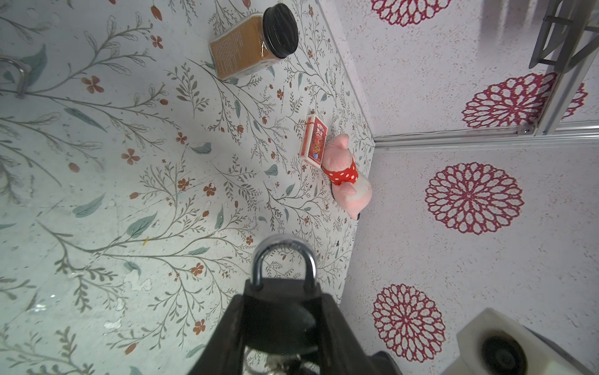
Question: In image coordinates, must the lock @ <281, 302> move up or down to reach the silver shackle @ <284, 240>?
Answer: up

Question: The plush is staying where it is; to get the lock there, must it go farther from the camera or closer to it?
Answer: farther

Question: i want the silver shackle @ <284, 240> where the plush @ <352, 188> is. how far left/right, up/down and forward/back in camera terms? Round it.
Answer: right: 15 cm, up: 1 cm, forward: 38 cm

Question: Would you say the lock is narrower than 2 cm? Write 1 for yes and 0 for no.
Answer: 0

